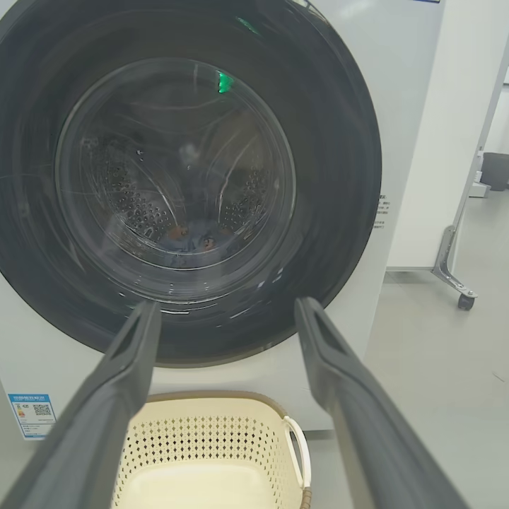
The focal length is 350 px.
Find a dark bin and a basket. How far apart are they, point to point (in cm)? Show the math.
Dark bin: at (498, 163), depth: about 241.7 cm
Basket: at (209, 457), depth: about 54.1 cm
Offset across the image: about 226.8 cm
Depth offset = 241.7 - 54.1 = 187.6 cm
Straight-line distance = sqrt(offset across the image^2 + depth offset^2) = sqrt(226.8^2 + 187.6^2) = 294.3 cm
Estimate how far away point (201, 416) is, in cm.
52.4
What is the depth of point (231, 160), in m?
0.417
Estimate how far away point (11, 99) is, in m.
0.329
